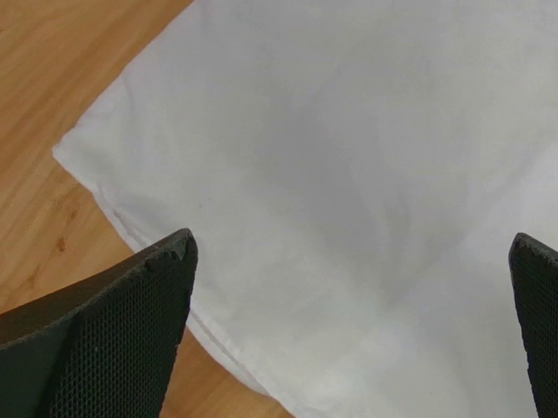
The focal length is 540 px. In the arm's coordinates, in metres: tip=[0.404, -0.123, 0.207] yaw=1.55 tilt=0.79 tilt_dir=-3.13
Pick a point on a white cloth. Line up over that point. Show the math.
White cloth: pixel (489, 57)
Where the gripper would land: (362, 185)
Offset right in the image ≈ 0.077 m
Offset up in the image ≈ 0.081 m
Image right, in the arm's axes = (cos(yaw), sin(yaw)) = (cos(1.55), sin(1.55)) = (0.021, 1.000)
Image up, in the arm's axes = (-sin(yaw), cos(yaw)) = (-1.000, 0.021)
Move = offset right × image right + offset up × image up = 0.077 × (0.021, 1.000) + 0.081 × (-1.000, 0.021) = (-0.079, 0.079) m
Target = tip + move = (0.404, -0.123) + (-0.079, 0.079) = (0.325, -0.044) m
Length of the move = √((-0.079)² + 0.079²) = 0.112 m
Lined up to begin with (within 0.02 m)? 0.112 ≥ 0.02, so no
